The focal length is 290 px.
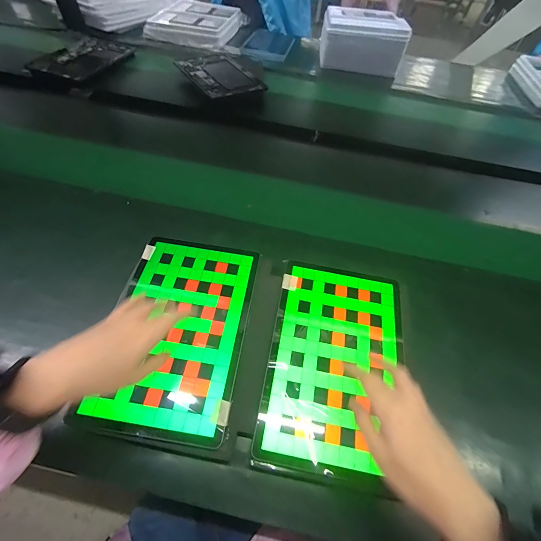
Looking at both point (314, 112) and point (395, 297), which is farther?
point (314, 112)

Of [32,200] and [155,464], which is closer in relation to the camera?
[155,464]

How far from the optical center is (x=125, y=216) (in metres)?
0.494

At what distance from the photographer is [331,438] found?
1.022ft

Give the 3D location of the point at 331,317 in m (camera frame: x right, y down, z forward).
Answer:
(0.081, 0.063, 0.388)

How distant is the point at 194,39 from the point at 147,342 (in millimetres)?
1020

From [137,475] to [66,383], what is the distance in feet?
0.510

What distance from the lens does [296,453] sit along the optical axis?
301mm

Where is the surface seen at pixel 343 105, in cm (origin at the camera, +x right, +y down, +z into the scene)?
(24.7, -55.9, 98.4)

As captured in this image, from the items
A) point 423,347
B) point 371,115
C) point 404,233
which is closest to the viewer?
point 423,347

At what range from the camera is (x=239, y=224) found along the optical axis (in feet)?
1.661

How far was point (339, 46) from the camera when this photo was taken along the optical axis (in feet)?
2.824

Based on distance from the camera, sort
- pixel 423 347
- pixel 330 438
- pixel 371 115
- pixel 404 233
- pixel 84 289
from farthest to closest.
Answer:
pixel 371 115 → pixel 404 233 → pixel 84 289 → pixel 423 347 → pixel 330 438

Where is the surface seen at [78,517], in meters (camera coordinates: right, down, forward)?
(-0.535, 0.689, 0.811)

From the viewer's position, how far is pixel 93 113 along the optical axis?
74.4 centimetres

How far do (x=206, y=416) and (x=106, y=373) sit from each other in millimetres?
115

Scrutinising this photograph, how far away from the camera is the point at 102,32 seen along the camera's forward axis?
0.893m

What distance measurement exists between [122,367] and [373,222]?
0.464 meters

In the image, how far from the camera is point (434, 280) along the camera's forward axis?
0.466 m

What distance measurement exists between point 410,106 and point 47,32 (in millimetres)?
1221

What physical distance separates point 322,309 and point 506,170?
1.989 ft

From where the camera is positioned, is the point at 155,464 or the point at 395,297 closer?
the point at 155,464

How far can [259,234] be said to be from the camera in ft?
1.639
